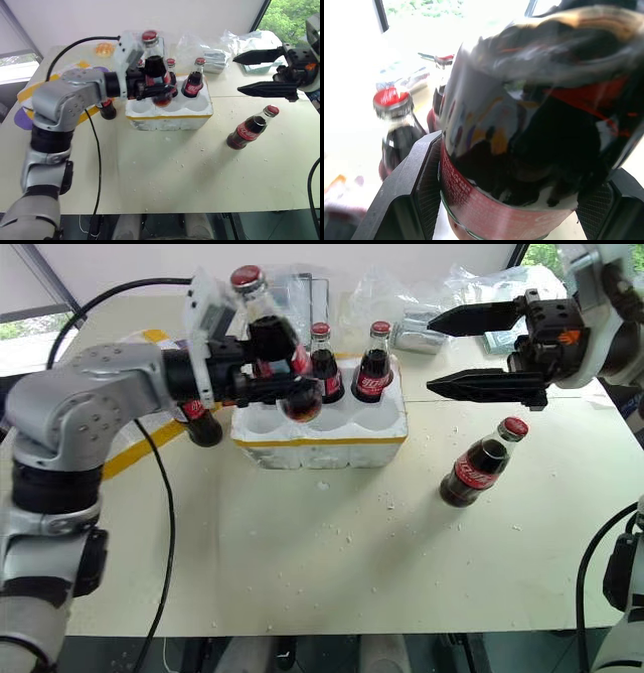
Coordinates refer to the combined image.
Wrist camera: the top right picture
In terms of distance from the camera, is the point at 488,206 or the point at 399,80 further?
the point at 399,80

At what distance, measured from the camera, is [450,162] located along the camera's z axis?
0.061 m

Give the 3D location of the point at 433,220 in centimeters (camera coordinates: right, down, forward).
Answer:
(-1.9, 3.7, 7.2)

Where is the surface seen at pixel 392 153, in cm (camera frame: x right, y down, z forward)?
(-8.0, 2.8, 17.0)

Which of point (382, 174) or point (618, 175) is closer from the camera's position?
point (618, 175)

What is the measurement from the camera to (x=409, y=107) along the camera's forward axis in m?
0.162

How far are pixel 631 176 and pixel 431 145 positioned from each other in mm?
70

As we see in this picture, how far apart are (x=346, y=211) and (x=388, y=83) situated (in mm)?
291

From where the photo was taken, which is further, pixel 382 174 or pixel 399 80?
pixel 399 80

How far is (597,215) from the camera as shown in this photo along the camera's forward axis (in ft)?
0.215

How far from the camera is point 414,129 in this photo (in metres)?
0.176

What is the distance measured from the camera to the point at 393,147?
0.554 ft

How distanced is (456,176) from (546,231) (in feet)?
0.126

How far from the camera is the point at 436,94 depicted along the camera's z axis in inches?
9.00

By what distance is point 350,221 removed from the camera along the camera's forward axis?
0.141m

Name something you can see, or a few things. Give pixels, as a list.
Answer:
- label band [494, 213]

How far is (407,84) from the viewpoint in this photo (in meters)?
0.414
